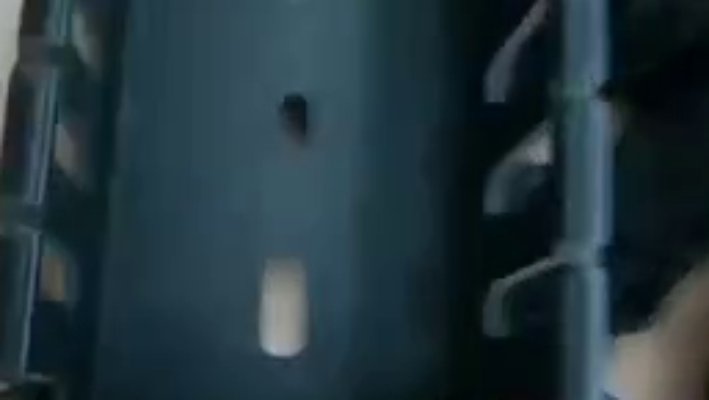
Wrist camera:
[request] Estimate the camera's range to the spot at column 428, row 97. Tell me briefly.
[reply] Roughly 0.125 meters.
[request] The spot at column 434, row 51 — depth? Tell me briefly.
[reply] It's 0.127 meters away.
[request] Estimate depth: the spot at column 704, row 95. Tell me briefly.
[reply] Around 0.148 meters.
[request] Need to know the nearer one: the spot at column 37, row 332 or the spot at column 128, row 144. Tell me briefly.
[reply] I'd say the spot at column 37, row 332.
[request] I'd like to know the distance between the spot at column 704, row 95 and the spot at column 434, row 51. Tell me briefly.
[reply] Around 0.048 meters, point to point.
